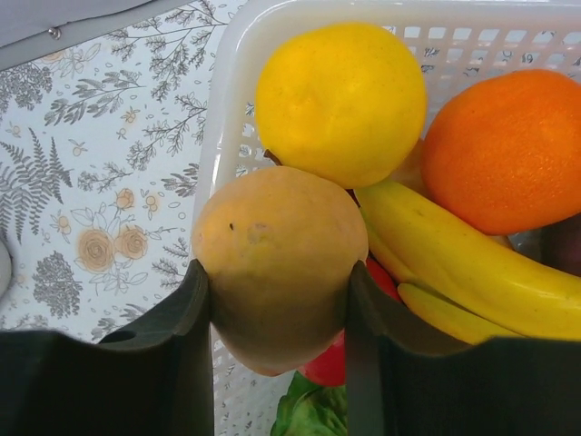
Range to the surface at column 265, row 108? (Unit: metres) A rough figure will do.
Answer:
0.15 m
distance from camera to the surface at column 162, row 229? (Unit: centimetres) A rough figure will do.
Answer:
30 cm
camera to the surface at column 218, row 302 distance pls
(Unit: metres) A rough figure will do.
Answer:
0.12 m
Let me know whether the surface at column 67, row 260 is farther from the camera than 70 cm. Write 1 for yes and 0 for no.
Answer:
0
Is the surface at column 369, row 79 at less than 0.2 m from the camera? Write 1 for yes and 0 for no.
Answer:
1
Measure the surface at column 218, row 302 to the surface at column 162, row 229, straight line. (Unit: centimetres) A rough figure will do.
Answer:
20 cm
